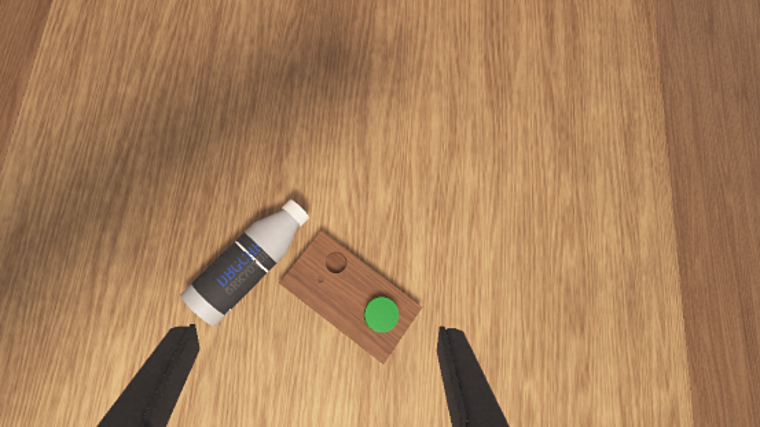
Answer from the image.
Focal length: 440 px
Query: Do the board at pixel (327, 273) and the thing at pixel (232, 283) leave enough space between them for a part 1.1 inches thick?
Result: No
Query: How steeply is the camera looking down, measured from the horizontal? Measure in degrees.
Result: 75
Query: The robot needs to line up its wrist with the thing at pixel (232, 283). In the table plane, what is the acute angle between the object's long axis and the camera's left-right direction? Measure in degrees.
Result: 48
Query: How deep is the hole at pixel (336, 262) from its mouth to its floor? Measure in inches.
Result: 0.4
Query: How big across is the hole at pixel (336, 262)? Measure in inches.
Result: 1.0
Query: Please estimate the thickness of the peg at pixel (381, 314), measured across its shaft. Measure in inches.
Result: 1.5
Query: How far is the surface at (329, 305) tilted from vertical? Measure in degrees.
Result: 90
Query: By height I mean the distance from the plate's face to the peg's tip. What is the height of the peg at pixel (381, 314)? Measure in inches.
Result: 0.5
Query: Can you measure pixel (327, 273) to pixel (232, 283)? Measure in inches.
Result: 4.0
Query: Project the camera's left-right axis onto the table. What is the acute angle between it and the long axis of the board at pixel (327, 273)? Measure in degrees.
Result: 36
